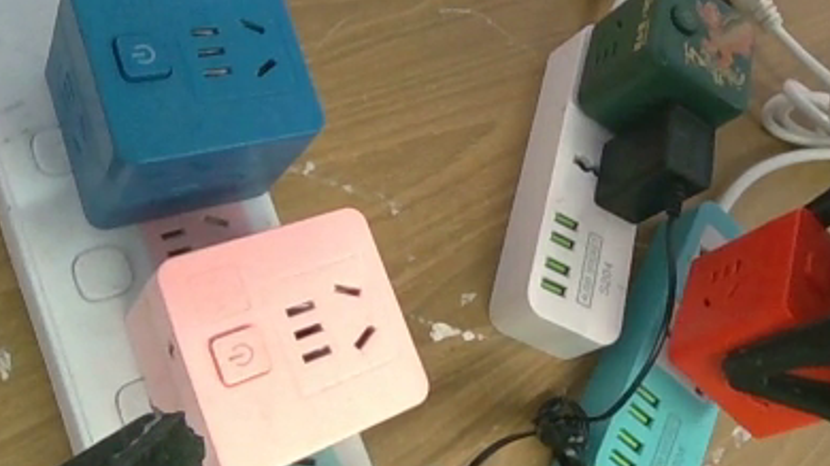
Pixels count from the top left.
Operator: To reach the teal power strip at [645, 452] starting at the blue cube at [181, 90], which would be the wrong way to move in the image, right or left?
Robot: left
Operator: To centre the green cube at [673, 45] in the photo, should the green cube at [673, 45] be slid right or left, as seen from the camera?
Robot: left
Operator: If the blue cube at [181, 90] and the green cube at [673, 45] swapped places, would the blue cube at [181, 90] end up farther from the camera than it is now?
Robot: yes
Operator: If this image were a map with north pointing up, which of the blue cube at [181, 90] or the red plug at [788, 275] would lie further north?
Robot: the blue cube
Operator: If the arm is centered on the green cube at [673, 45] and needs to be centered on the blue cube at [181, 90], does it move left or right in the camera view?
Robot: left
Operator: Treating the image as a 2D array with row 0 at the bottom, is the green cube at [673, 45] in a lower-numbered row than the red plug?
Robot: no
